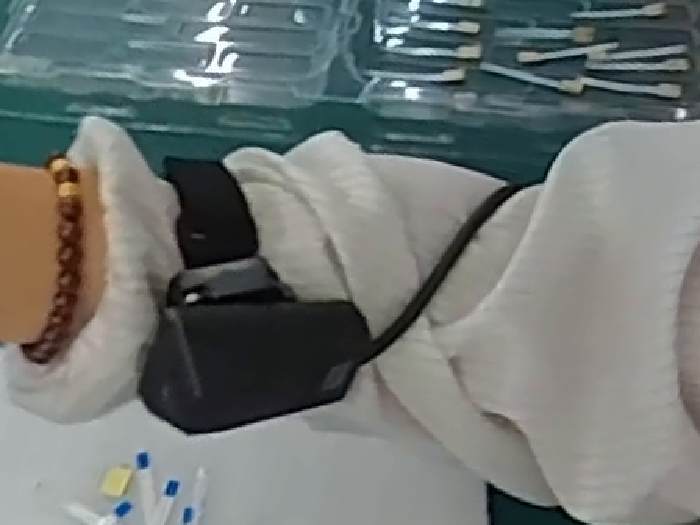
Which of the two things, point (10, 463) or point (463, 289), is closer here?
point (463, 289)

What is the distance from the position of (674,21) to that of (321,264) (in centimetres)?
39.9

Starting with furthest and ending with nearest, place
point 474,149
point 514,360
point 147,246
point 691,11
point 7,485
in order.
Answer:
point 691,11 > point 474,149 > point 7,485 > point 514,360 > point 147,246

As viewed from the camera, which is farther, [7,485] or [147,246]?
[7,485]

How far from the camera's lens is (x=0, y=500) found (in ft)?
1.488

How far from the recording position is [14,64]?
0.618 m

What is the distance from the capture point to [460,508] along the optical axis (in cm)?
44.1

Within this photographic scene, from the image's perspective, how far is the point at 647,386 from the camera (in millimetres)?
349

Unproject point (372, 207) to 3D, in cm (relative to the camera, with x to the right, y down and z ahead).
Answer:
(0.8, -1.9, 37.0)

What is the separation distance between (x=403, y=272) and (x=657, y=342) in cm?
8.4

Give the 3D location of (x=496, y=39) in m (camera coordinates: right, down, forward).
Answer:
(0.088, -0.135, 0.662)

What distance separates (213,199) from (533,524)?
0.190 m

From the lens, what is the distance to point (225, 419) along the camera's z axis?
0.318 metres

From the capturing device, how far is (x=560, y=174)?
394 mm

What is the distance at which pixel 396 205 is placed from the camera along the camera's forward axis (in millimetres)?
376

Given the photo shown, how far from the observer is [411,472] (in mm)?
449

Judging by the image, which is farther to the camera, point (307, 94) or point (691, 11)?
point (691, 11)

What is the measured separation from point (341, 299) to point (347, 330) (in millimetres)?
10

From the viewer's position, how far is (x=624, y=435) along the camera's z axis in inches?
14.00

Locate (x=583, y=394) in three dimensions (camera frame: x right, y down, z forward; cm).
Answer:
(7.6, 4.3, 35.9)

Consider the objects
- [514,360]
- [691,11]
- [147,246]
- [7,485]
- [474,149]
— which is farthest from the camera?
[691,11]

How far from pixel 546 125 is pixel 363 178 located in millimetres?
252

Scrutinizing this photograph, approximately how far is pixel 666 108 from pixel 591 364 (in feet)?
0.987
